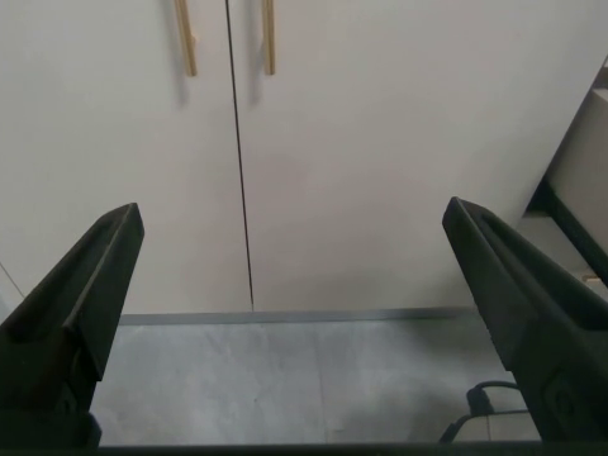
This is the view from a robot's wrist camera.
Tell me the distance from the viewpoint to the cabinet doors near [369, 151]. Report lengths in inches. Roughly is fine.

Close to 19 in.

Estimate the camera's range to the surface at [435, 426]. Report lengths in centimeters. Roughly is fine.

About 67 cm from the camera.

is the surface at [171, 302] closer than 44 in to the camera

yes

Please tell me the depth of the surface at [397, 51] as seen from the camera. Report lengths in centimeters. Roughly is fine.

40 cm from the camera.

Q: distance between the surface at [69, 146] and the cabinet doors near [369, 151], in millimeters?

They're about 333 mm apart.

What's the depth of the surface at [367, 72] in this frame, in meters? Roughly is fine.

Close to 0.41 m.

